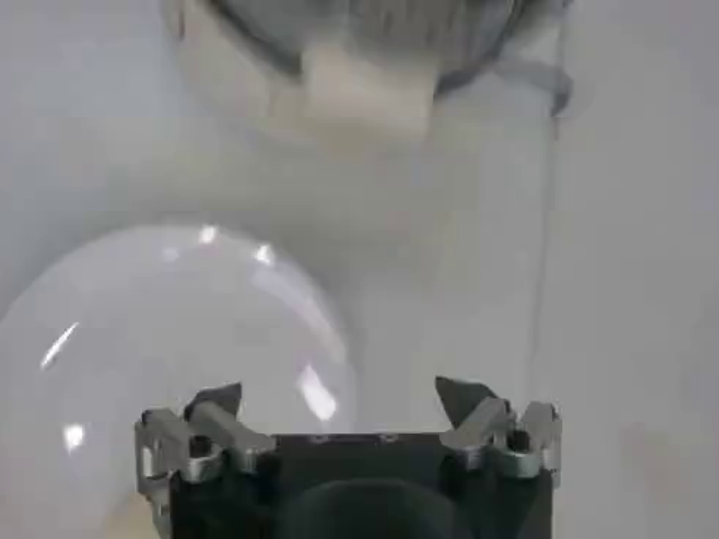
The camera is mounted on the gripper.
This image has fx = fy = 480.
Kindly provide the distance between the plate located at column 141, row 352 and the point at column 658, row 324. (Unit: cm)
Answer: Between the plate located at column 141, row 352 and the point at column 658, row 324, the distance is 52.1 cm.
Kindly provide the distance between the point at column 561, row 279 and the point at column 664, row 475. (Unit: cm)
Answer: Between the point at column 561, row 279 and the point at column 664, row 475, the distance is 22.3 cm.
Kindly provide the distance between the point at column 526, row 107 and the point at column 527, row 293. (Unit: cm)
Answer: Between the point at column 526, row 107 and the point at column 527, row 293, the distance is 21.7 cm.
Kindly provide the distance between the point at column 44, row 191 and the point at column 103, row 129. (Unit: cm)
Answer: Between the point at column 44, row 191 and the point at column 103, row 129, the distance is 7.2 cm.
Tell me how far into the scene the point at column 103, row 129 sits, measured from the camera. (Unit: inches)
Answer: The range from the camera to the point at column 103, row 129 is 15.7 in.
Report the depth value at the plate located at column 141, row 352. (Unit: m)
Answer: The z-distance from the camera to the plate located at column 141, row 352 is 0.395 m.
